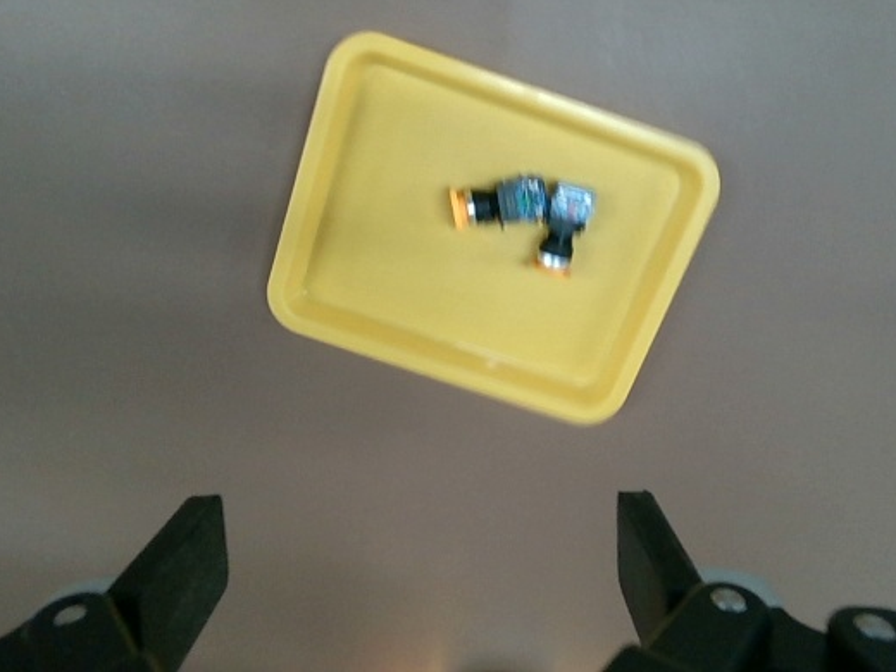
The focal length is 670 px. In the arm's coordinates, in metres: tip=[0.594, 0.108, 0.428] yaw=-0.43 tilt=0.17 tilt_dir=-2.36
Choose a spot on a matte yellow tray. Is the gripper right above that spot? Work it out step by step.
Matte yellow tray: pixel (376, 276)
Going straight down, the gripper lands at: (477, 195)
Offset right in the picture ≈ -0.093 m
Offset up in the picture ≈ -0.076 m
Picture right, in the arm's axes = (cos(yaw), sin(yaw)) = (cos(-0.43), sin(-0.43)) = (0.909, -0.417)
Picture up, in the arm's axes = (-sin(yaw), cos(yaw)) = (0.417, 0.909)
Move = offset right × picture right + offset up × picture up = -0.093 × (0.909, -0.417) + (-0.076) × (0.417, 0.909) = (-0.116, -0.030) m
New position = tip + move = (0.594, 0.108) + (-0.116, -0.030) = (0.478, 0.078) m
Length of the move = √((-0.116)² + (-0.030)²) = 0.120 m
Lined up (within 0.02 m)? 0.120 ≥ 0.02, so no
